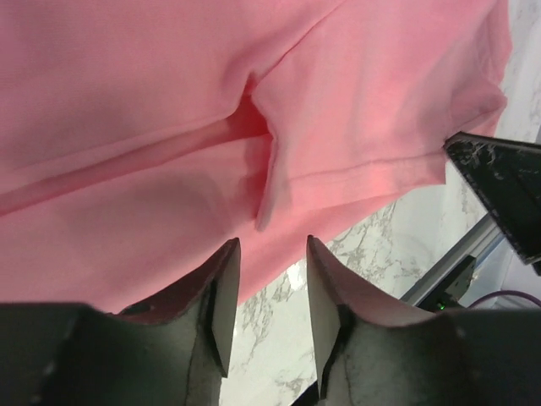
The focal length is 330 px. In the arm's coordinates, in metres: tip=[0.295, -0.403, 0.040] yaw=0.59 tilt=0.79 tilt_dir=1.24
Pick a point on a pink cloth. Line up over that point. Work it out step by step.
Pink cloth: at (172, 127)
Spot straight below the gripper: (243, 226)
Offset right in the picture ≈ -0.028 m
Offset up in the picture ≈ 0.053 m
Picture right, in the arm's axes = (cos(yaw), sin(yaw)) = (cos(0.59), sin(0.59)) = (0.831, 0.556)
Picture up, in the arm's axes = (-sin(yaw), cos(yaw)) = (-0.556, 0.831)
Move = offset right * picture right + offset up * picture up = -0.028 * (0.831, 0.556) + 0.053 * (-0.556, 0.831) = (-0.053, 0.028) m
Target = tip + move = (0.295, -0.403) + (-0.053, 0.028) = (0.242, -0.375) m
Length of the move = sqrt((-0.053)^2 + 0.028^2) = 0.060 m
Lined up before the move (within 0.02 m)? 0.060 >= 0.02, so no
